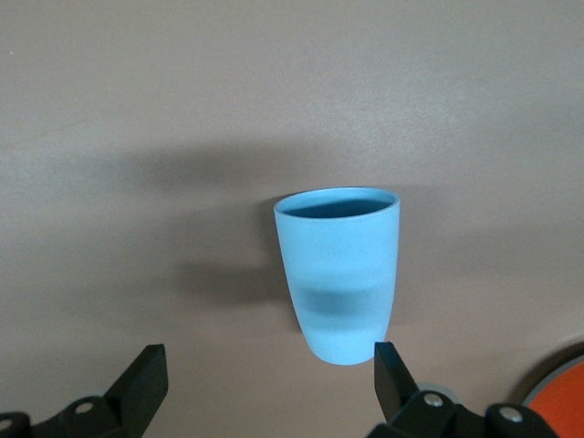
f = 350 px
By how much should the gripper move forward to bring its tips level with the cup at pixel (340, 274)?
approx. 1.7 in
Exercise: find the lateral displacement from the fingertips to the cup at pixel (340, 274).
1.5 in right
